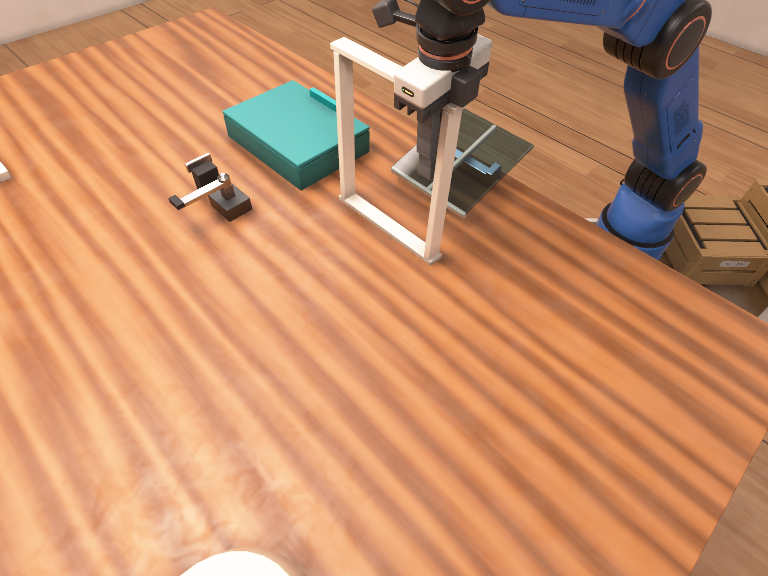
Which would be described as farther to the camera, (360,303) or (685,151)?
(685,151)

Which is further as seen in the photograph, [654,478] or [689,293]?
[689,293]

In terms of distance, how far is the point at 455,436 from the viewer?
0.655 m

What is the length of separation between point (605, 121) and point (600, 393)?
2.234m

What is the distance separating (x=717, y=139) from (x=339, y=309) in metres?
2.504

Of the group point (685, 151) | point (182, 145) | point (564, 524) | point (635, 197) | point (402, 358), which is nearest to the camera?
point (564, 524)

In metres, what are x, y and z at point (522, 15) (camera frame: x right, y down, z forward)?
(0.158, -0.312, 0.578)

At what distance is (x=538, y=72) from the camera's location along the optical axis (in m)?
2.830

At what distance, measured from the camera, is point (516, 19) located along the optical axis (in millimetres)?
3256

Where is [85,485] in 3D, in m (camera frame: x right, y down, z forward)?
(-0.357, 0.236, 0.604)

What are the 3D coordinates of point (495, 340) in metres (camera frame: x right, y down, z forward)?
(0.166, 0.078, 0.751)

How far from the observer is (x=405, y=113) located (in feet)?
8.311

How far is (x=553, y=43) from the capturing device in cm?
305.8

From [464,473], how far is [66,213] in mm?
803

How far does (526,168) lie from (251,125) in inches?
62.76

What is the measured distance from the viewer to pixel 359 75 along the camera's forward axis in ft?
9.044

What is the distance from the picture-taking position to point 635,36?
73.1cm

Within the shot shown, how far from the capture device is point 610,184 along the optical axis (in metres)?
2.222

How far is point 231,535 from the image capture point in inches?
22.60

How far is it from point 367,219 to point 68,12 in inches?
125.28

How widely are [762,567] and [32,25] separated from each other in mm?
4065

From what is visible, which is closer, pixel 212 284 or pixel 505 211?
pixel 212 284

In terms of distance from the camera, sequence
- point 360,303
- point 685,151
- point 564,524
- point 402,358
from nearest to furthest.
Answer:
1. point 564,524
2. point 402,358
3. point 360,303
4. point 685,151
